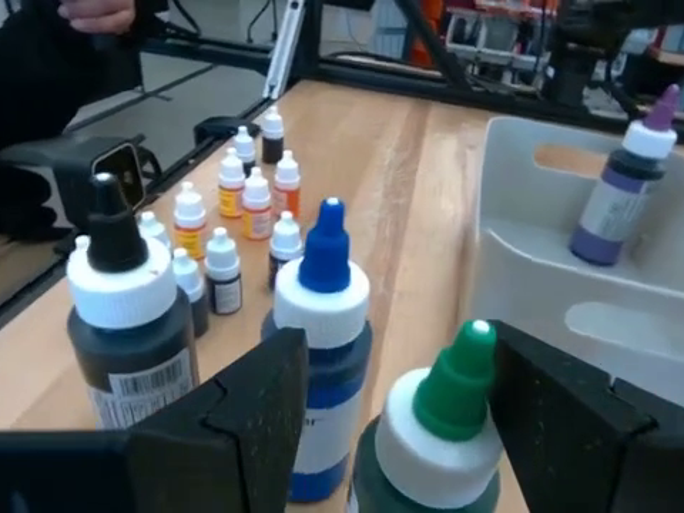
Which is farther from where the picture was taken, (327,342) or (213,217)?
(213,217)

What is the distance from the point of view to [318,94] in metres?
0.604

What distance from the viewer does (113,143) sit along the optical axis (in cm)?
29.2

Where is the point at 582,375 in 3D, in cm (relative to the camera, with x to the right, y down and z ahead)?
(4.0, 2.0, 7.5)

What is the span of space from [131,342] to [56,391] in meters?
0.104

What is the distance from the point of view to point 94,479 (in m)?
0.036

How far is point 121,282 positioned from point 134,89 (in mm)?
3286

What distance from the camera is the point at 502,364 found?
9.2 centimetres

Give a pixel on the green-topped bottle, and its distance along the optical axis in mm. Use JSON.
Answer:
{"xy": [446, 419], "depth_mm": 89}

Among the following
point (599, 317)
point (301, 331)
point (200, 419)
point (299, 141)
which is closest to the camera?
point (200, 419)

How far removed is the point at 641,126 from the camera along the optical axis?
285 mm

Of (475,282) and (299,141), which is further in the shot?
(299,141)

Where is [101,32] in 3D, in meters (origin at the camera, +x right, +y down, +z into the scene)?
(-0.310, -0.290, 0.598)

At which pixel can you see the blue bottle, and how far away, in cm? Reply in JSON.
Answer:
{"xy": [324, 351], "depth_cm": 13.1}

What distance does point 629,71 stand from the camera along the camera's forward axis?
77.98 inches

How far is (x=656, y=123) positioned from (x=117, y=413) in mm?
325

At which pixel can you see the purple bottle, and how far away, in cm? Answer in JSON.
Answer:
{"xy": [619, 180], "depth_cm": 29.5}

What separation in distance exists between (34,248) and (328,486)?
571mm

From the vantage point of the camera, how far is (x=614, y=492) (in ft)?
0.197

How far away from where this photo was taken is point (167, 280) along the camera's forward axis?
133mm
